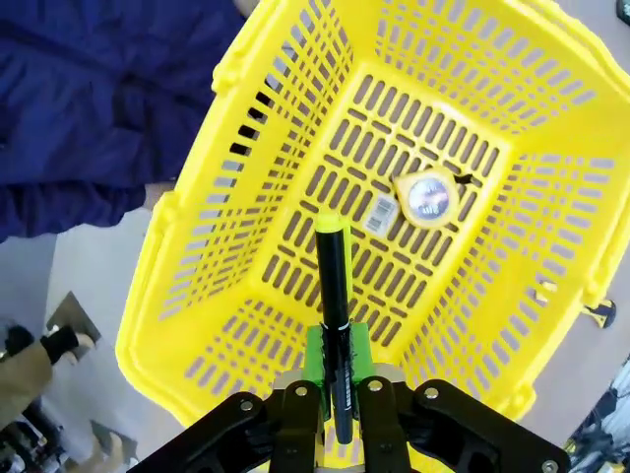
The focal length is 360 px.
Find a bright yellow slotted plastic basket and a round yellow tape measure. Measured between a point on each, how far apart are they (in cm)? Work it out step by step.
Bright yellow slotted plastic basket: pixel (345, 96), depth ≈ 34.3 cm
Round yellow tape measure: pixel (427, 192), depth ≈ 32.9 cm
Offset across the image ≈ 12.7 cm
Depth offset = 34.3 − 32.9 = 1.4 cm
Straight-line distance = √(offset across the image² + depth offset²) = √(12.7² + 1.4²) = 12.8 cm
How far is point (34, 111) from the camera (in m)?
0.233
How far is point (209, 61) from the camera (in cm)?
39.1
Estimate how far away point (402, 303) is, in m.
0.373
